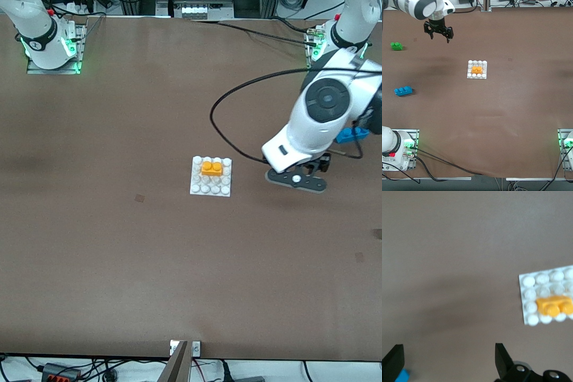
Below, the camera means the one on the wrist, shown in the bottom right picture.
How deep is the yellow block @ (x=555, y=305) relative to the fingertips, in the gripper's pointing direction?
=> Something like 162 millimetres.
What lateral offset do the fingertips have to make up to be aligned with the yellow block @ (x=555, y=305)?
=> 212 millimetres to the right or so.
